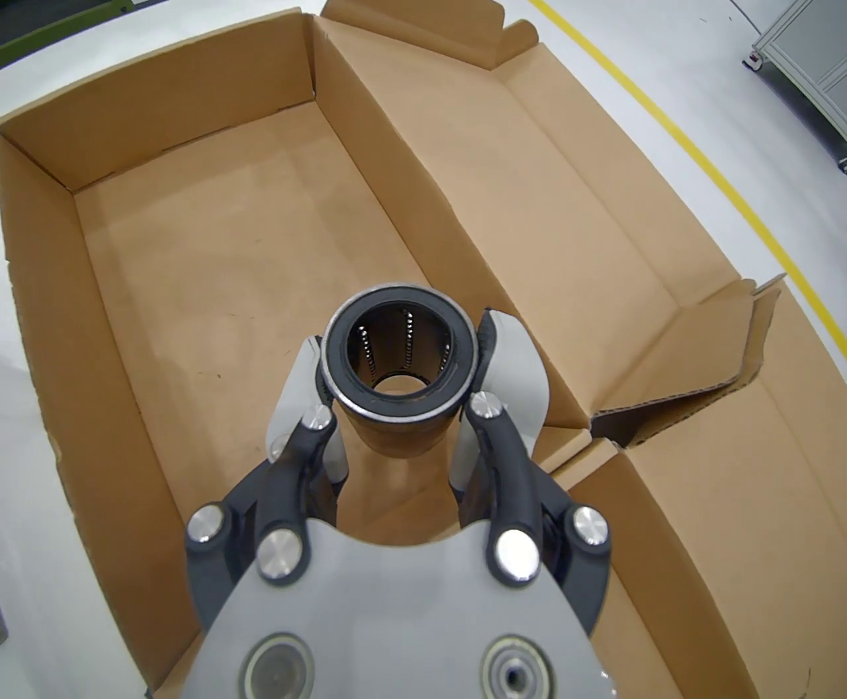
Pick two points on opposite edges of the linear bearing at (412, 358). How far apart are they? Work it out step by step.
True size ≈ 5.1 cm
Opposite edges: (341, 406), (470, 320)
Size in pixels = sqrt((470 - 341)^2 + (406 - 320)^2) = 155 px
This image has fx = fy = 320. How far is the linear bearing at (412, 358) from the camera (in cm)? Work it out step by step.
Depth = focal length * true size / size in pixels = 320 * 5.1 / 155 = 10.5 cm
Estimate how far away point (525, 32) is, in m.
0.301
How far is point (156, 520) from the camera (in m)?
0.158
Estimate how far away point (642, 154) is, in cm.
28.5
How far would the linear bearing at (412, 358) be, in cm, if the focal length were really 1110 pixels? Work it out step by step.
Depth = focal length * true size / size in pixels = 1110 * 5.1 / 155 = 36.5 cm
